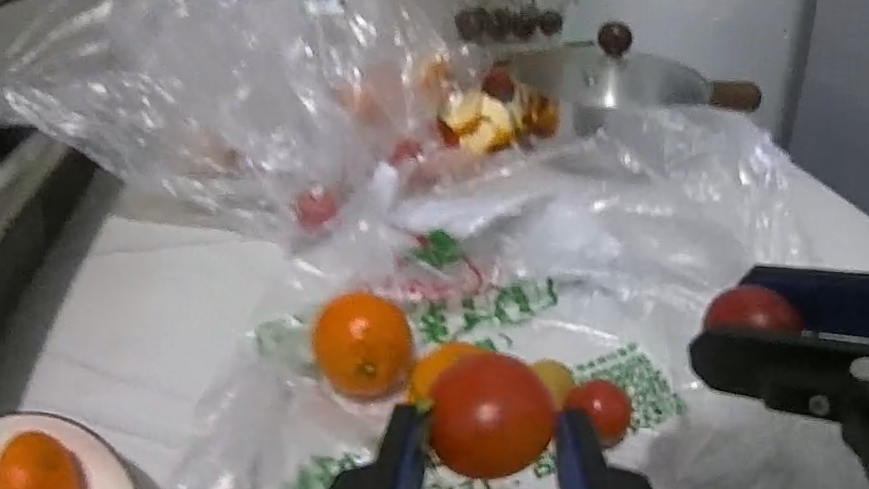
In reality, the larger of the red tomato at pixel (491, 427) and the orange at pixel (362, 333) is the orange.
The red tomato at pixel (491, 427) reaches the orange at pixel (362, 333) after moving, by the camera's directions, 2.1 inches to the left, 0.3 inches up and 4.9 inches forward.
